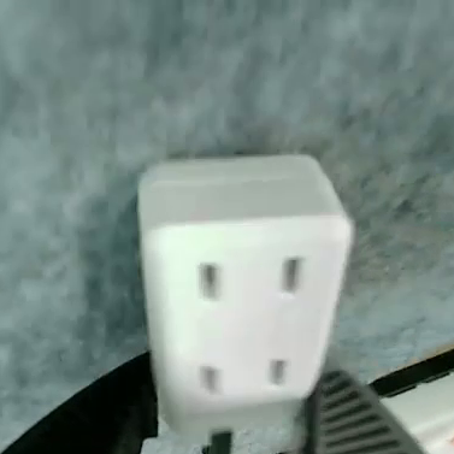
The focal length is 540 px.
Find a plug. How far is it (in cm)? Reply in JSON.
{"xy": [246, 237], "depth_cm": 7.4}
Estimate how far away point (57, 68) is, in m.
0.066
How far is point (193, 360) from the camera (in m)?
0.093
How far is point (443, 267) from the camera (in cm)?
13.9
